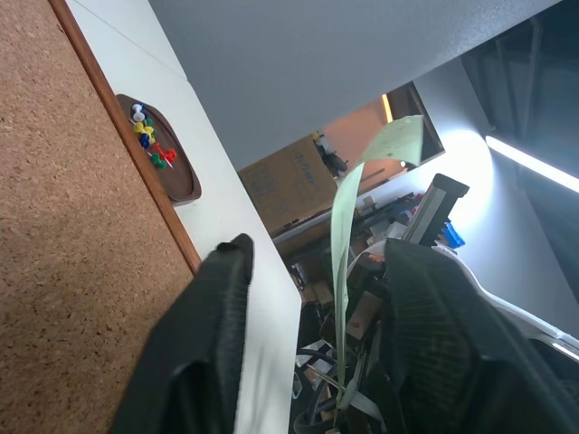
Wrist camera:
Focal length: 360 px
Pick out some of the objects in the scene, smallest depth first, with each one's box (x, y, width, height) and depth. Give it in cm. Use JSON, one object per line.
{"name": "cork board", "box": [0, 0, 192, 433], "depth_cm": 14.6}
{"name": "push pin", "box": [133, 122, 12, 12], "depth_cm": 25.6}
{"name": "push pin", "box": [150, 153, 16, 16], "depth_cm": 26.2}
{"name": "push pin", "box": [132, 112, 14, 10], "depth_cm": 26.5}
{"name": "push pin", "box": [165, 149, 11, 14], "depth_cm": 29.7}
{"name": "brown tray", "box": [117, 94, 85, 109], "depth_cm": 30.2}

